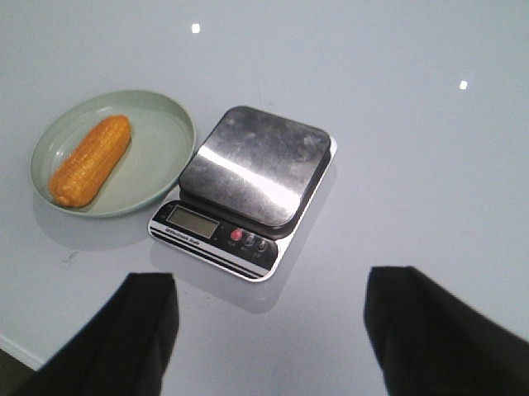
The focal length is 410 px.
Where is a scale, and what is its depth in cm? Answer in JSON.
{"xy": [234, 209], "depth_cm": 41.5}
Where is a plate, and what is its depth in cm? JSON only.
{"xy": [160, 148], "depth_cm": 51.4}
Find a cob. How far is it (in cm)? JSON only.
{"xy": [78, 179], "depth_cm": 44.7}
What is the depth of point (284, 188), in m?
0.425
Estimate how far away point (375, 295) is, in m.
0.105
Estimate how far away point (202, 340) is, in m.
0.375
